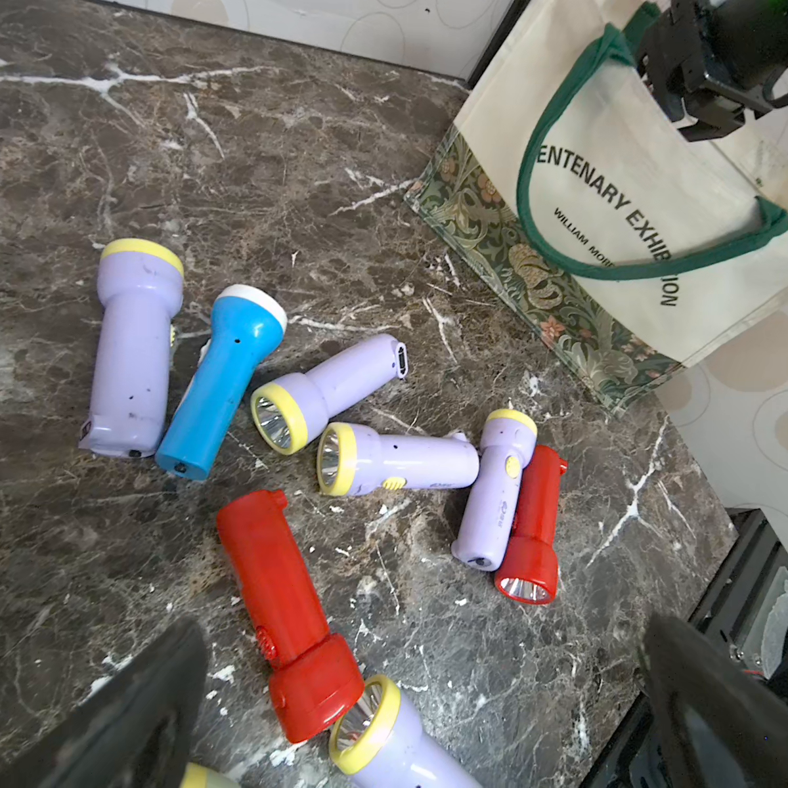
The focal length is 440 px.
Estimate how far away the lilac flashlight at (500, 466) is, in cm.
33.1
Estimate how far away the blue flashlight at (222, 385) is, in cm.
25.6
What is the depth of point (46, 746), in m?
0.062
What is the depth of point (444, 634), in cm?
31.1
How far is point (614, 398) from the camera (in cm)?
51.3
